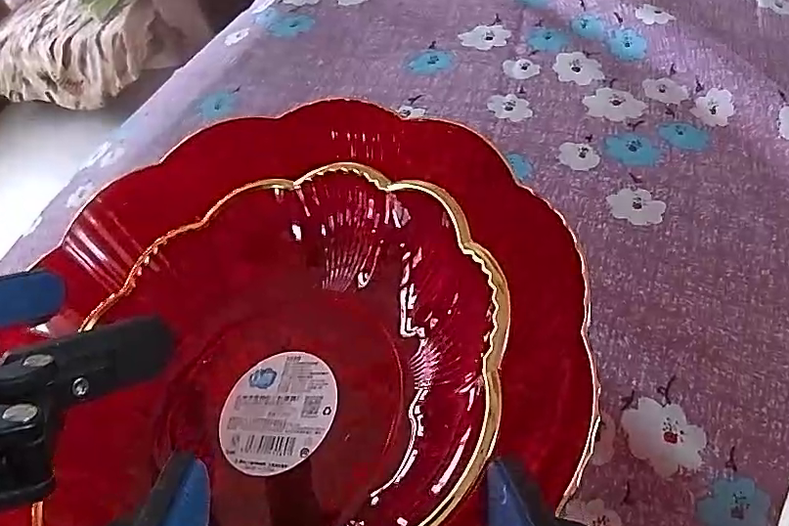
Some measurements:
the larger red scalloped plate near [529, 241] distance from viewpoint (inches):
6.0
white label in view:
yes
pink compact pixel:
no pink compact visible
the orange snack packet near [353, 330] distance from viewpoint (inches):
no orange snack packet in this image
